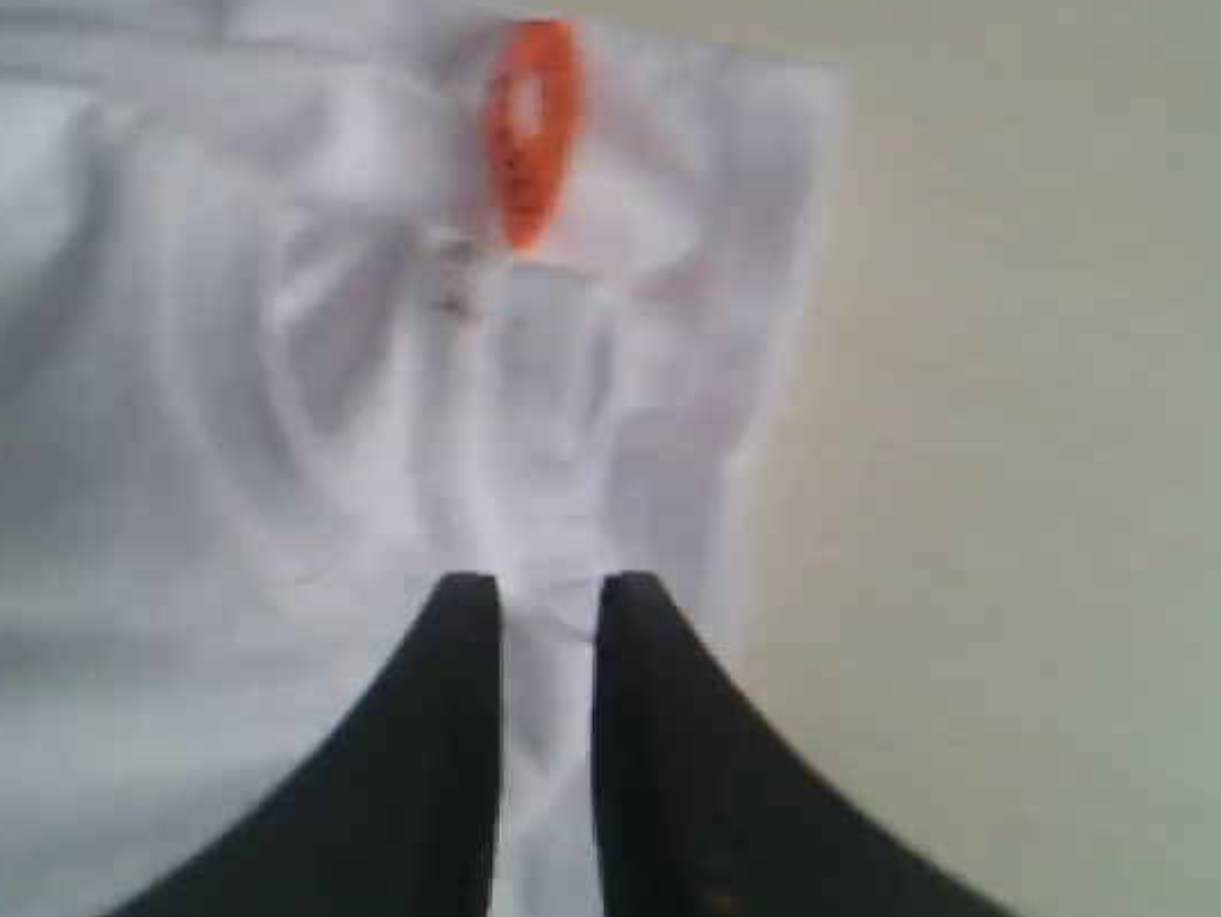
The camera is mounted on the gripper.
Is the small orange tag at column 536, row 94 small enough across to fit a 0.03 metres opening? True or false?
True.
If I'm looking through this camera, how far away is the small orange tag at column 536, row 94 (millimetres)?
216 millimetres.
